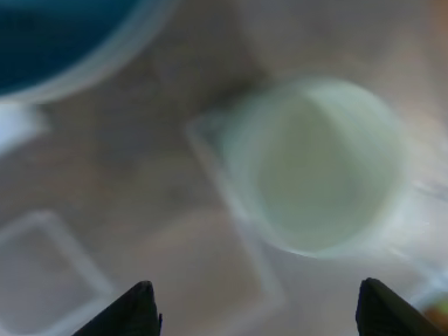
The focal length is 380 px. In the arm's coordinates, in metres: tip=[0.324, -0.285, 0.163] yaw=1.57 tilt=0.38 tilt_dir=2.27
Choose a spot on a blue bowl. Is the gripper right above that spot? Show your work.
Blue bowl: at (1, 19)
Spot straight below the gripper: (184, 163)
Offset right in the picture ≈ -0.091 m
Offset up in the picture ≈ 0.084 m
Picture right, in the arm's axes = (cos(yaw), sin(yaw)) = (cos(1.57), sin(1.57)) = (0.001, 1.000)
Picture up, in the arm's axes = (-sin(yaw), cos(yaw)) = (-1.000, 0.001)
Move = offset right × picture right + offset up × picture up = -0.091 × (0.001, 1.000) + 0.084 × (-1.000, 0.001) = (-0.084, -0.091) m
Goal = tip + move = (0.324, -0.285) + (-0.084, -0.091) = (0.240, -0.376) m
Distance to move = √((-0.084)² + (-0.091)²) = 0.124 m
Lined up (within 0.02 m)? 0.124 ≥ 0.02, so no
